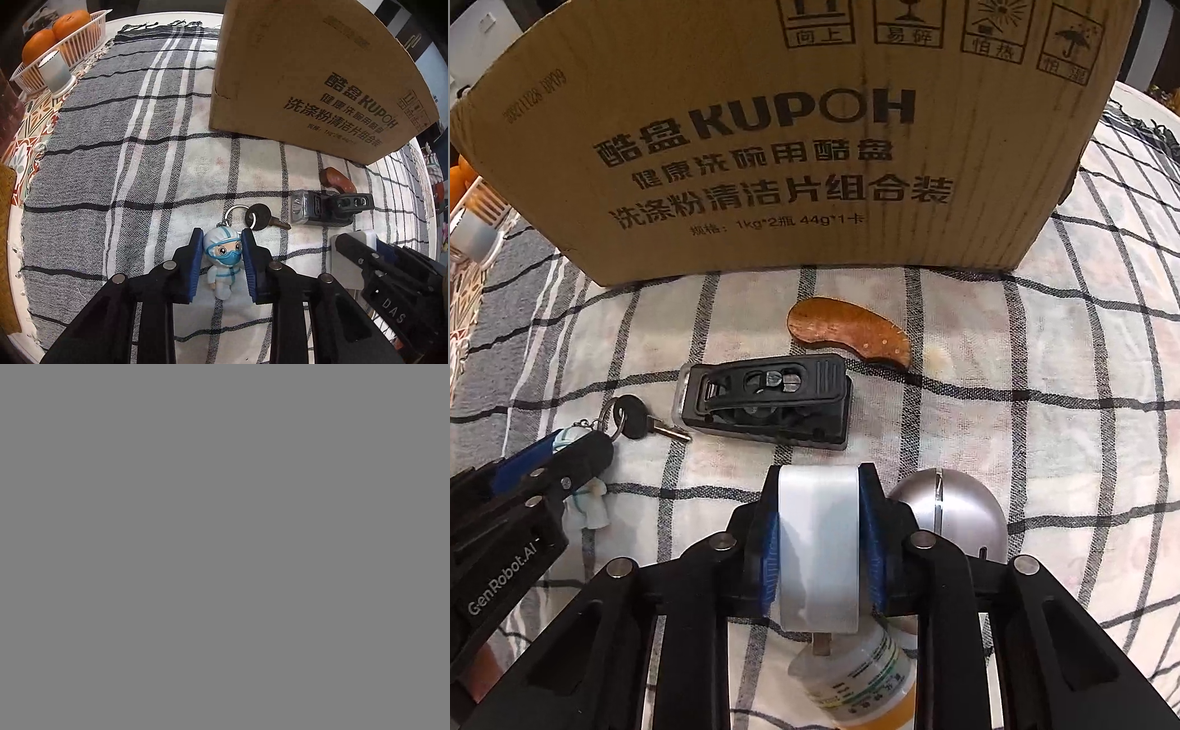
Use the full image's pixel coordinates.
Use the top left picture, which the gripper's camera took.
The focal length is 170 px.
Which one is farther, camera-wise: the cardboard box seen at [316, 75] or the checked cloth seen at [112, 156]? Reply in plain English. Of the cardboard box seen at [316, 75] and the checked cloth seen at [112, 156], the one farther from the camera is the checked cloth.
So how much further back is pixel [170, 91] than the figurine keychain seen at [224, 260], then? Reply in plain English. The extra depth of pixel [170, 91] over the figurine keychain seen at [224, 260] is 6.0 cm.
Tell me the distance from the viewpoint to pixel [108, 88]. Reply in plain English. From where the picture was taken, pixel [108, 88] is about 15.1 cm away.
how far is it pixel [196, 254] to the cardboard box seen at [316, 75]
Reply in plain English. Straight-line distance, pixel [196, 254] to the cardboard box seen at [316, 75]: 13.0 cm.
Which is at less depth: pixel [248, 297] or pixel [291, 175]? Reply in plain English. Of pixel [248, 297] and pixel [291, 175], the shallower in depth is pixel [248, 297].
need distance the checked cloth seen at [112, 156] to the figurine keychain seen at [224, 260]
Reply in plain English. Measured in 3D, the distance from the checked cloth seen at [112, 156] to the figurine keychain seen at [224, 260] is 12.8 cm.
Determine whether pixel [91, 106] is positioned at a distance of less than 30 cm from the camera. yep
